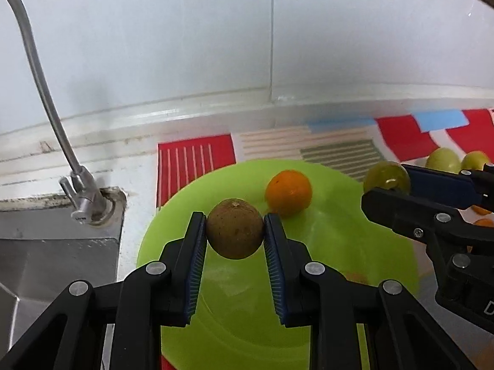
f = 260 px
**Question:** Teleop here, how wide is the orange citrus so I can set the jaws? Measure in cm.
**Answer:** 4.1cm

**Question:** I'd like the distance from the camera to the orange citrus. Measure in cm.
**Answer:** 20.8cm

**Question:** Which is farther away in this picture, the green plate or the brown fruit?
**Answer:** The green plate

